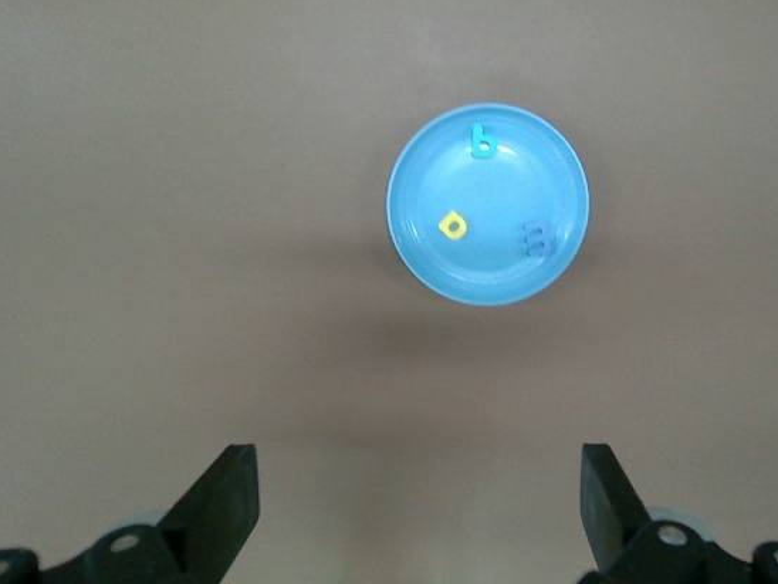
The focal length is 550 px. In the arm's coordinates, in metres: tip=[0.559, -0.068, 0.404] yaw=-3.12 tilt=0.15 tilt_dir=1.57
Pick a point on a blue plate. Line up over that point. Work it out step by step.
Blue plate: pixel (487, 206)
Spot straight below the gripper: (446, 219)
Error right in the picture ≈ 0.040 m
Error up in the picture ≈ 0.012 m
Picture right, in the arm's axes = (cos(yaw), sin(yaw)) = (cos(-3.12), sin(-3.12)) = (-1.000, -0.022)
Picture up, in the arm's axes = (-sin(yaw), cos(yaw)) = (0.022, -1.000)
Move = error right · picture right + error up · picture up = 0.040 · (-1.000, -0.022) + 0.012 · (0.022, -1.000) = (-0.040, -0.013) m
Goal = tip + move = (0.559, -0.068) + (-0.040, -0.013) = (0.519, -0.081) m
Length of the move = √((-0.040)² + (-0.013)²) = 0.042 m
Lined up already (within 0.02 m)? 0.042 ≥ 0.02, so no
